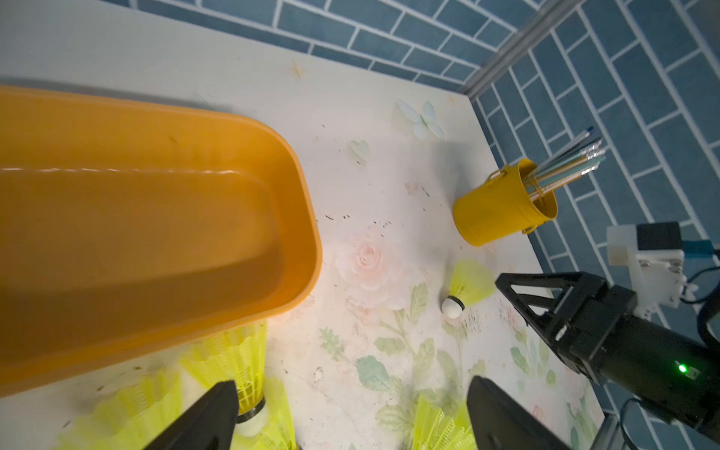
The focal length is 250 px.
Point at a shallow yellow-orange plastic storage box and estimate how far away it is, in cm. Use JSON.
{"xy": [161, 239], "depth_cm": 22.2}
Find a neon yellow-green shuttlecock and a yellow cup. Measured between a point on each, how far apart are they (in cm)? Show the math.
Neon yellow-green shuttlecock: at (128, 419), depth ~ 18.0 cm
Yellow cup: at (493, 211), depth ~ 38.7 cm
Difference across the image ~ 41.1 cm
Depth difference = 38.7 - 18.0 = 20.7 cm
Straight-line distance = sqrt(difference across the image**2 + depth difference**2) = sqrt(41.1**2 + 20.7**2) = 46.0 cm
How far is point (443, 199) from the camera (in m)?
0.447
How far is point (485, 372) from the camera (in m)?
0.370
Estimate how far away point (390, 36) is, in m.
0.422
